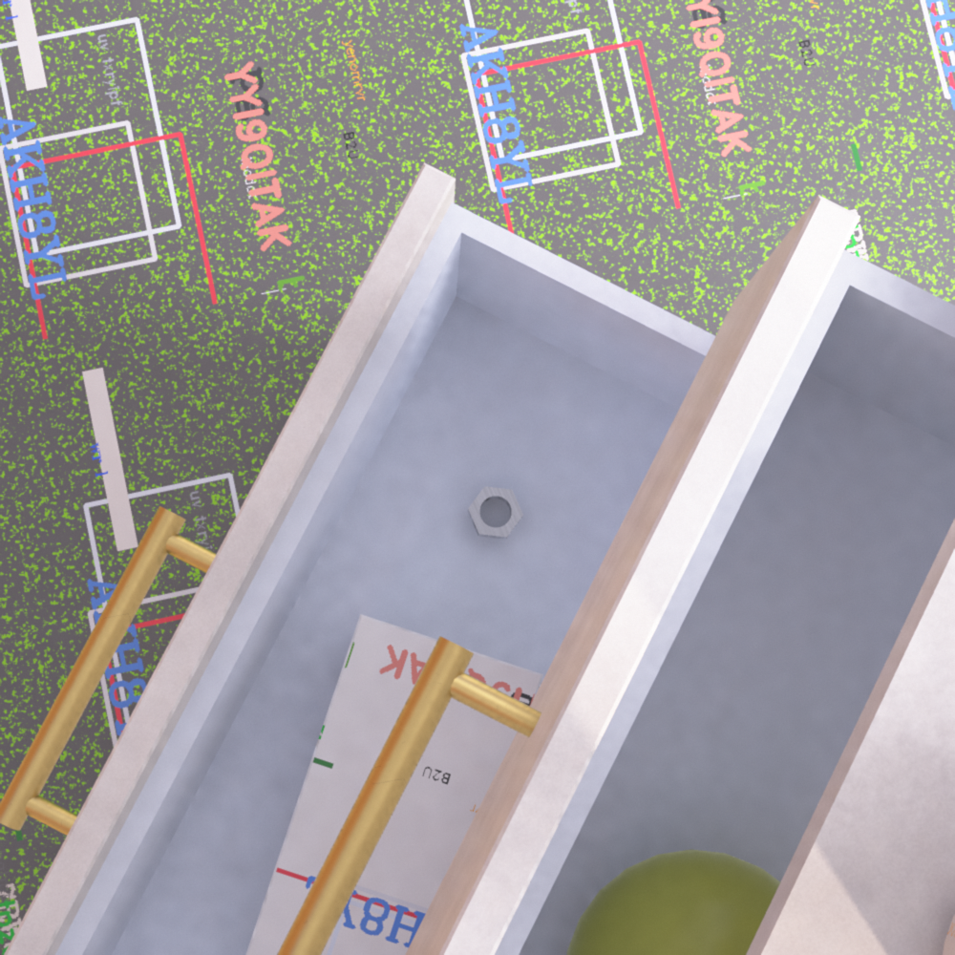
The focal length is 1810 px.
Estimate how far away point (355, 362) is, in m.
0.608
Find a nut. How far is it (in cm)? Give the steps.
Pixel: (498, 495)
Opposite edges: (479, 534), (512, 490)
Size in the image = √((512 − 479)² + (534 − 490)²) = 55 px
Actual size ≈ 2.2 cm
Distance from the camera = focal length × actual size ÷ size in the image = 1810 × 2.2 ÷ 55 = 72.4 cm
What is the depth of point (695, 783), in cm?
57.5
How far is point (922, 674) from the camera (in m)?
0.436
